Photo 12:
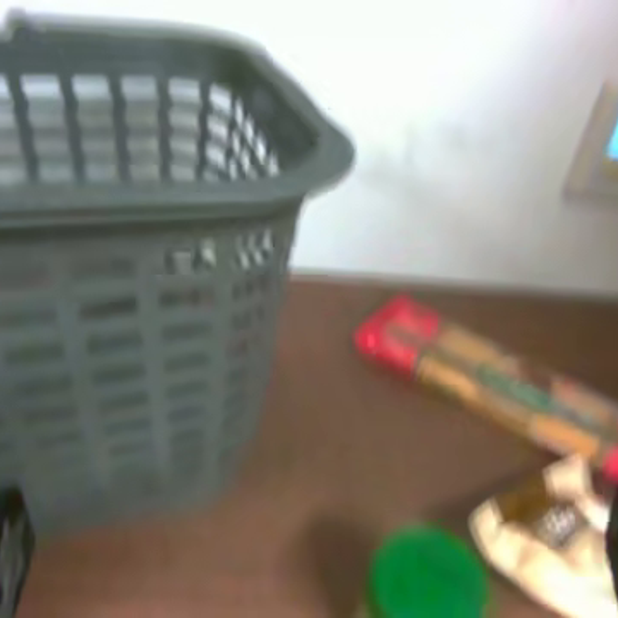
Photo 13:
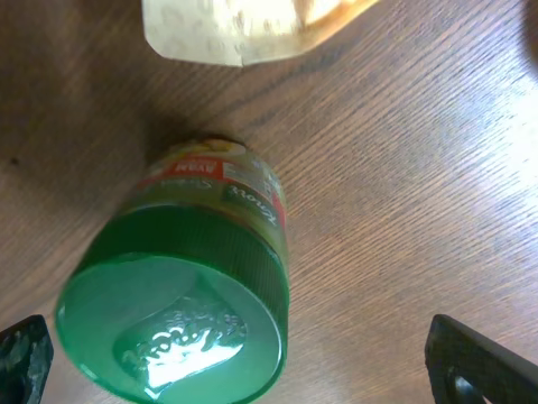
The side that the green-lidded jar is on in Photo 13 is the left.
